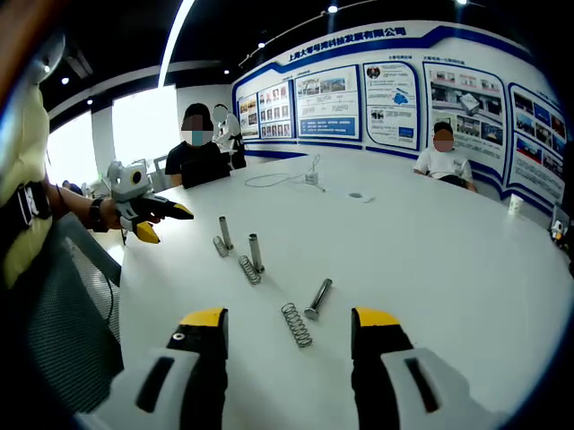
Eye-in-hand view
**Question:** what is distance of point (276, 250) to the camera
Answer in cm.
**Answer:** 30

**Question:** what is distance of point (378, 227) to the camera
Answer in cm.
**Answer:** 35

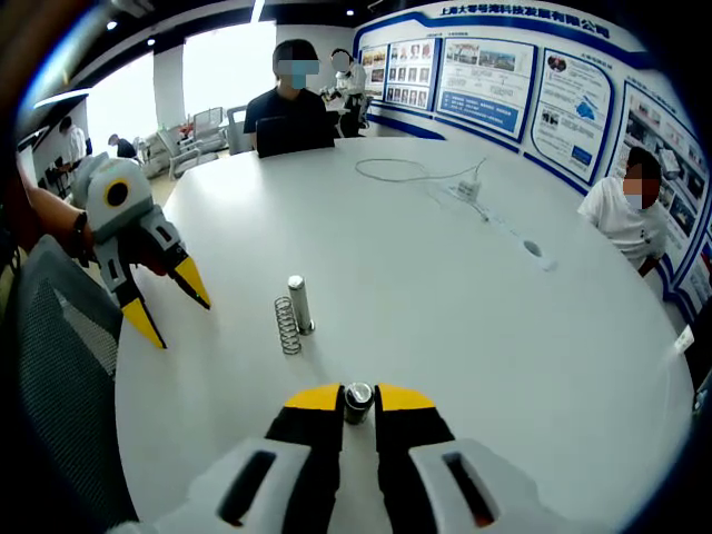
**Question:** what is distance of point (541, 365) to the camera
Answer in cm.
**Answer:** 17

**Question:** what is distance of point (369, 356) to the camera
Answer in cm.
**Answer:** 18

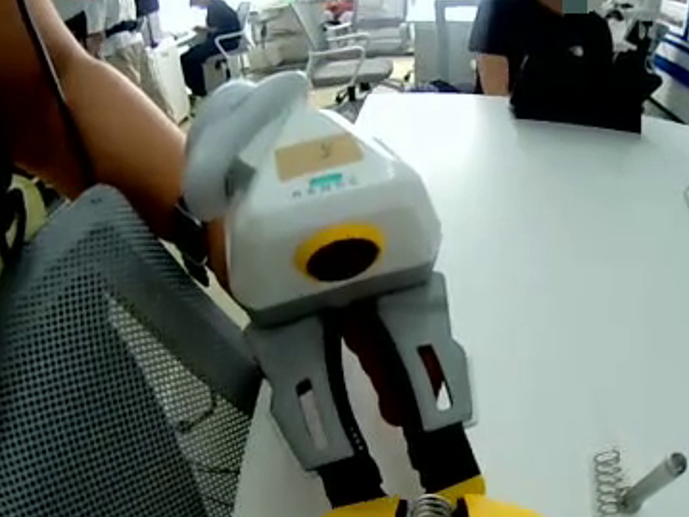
**Question:** what is distance of point (164, 172) to the camera
Answer in cm.
**Answer:** 24

**Question:** what is distance of point (618, 31) to the camera
Answer in cm.
**Answer:** 164

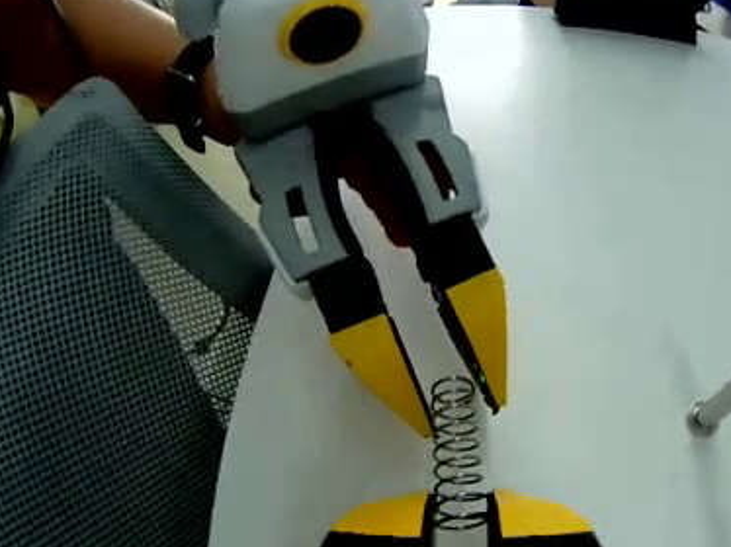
**Question:** what is distance of point (665, 57) to the camera
Answer in cm.
**Answer:** 37

**Question:** what is distance of point (260, 383) to the camera
Answer in cm.
**Answer:** 20

